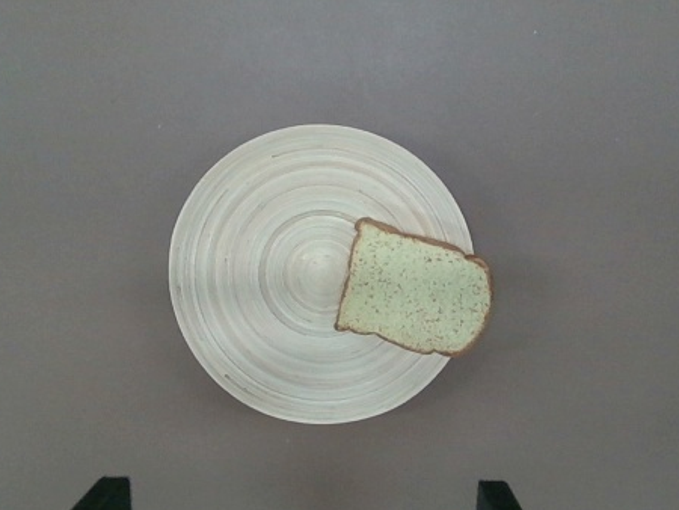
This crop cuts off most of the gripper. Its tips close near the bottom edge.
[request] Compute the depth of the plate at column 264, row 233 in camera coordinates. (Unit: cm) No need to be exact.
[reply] 58 cm
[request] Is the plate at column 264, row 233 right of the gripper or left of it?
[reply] left
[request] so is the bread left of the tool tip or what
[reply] no
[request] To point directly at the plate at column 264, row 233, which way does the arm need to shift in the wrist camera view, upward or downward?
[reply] up
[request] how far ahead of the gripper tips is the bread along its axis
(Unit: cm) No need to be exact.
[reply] 40 cm
